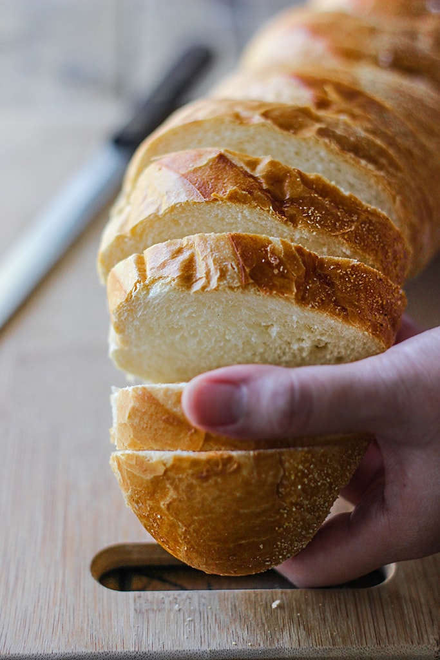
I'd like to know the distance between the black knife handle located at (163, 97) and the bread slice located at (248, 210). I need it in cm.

Roughly 23.1cm.

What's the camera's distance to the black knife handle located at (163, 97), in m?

Roughly 0.537m from the viewpoint.

